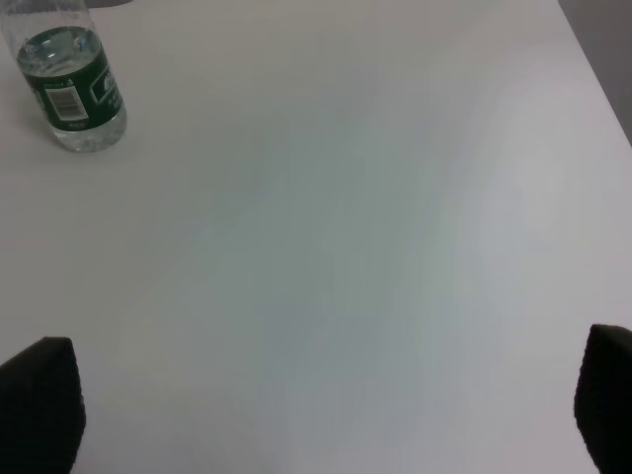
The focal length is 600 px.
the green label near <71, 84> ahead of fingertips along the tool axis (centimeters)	34.5
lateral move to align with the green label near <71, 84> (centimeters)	left 16.7
